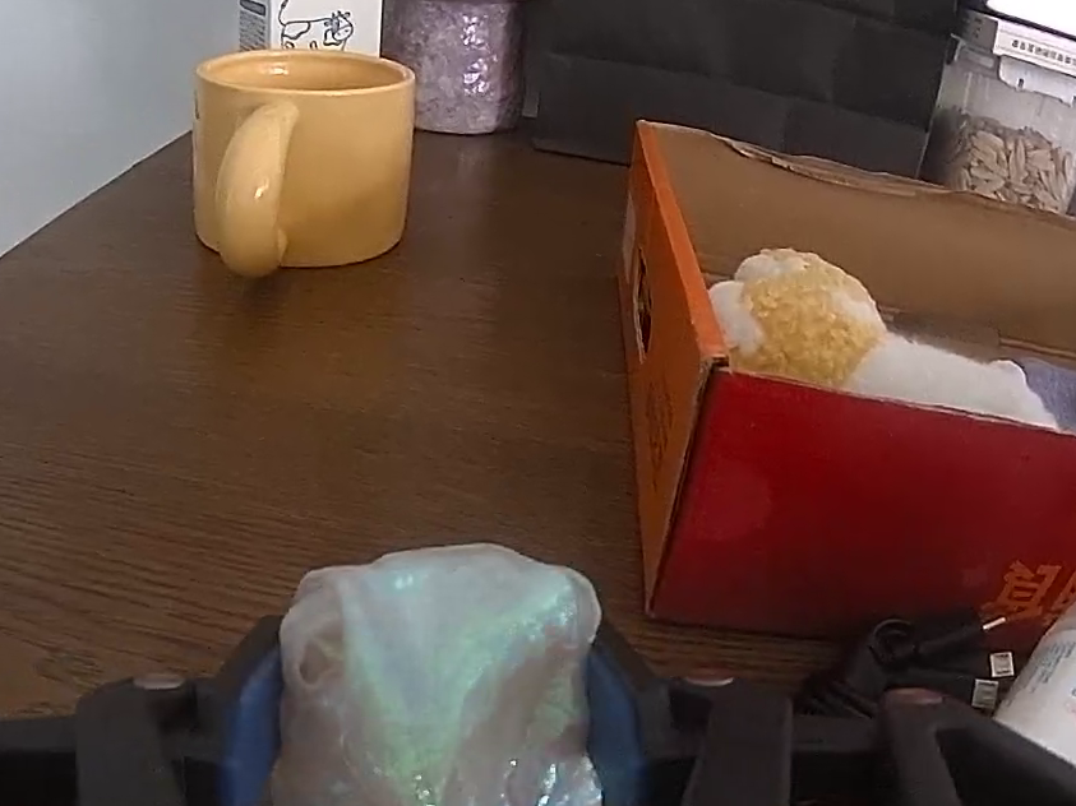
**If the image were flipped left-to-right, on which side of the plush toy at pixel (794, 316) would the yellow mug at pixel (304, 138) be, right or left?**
Right

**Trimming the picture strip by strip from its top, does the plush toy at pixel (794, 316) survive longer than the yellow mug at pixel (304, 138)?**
Yes

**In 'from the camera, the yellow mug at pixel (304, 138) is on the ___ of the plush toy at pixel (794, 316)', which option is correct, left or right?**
Left

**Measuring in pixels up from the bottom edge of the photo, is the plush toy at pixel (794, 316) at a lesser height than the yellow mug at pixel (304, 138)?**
Yes

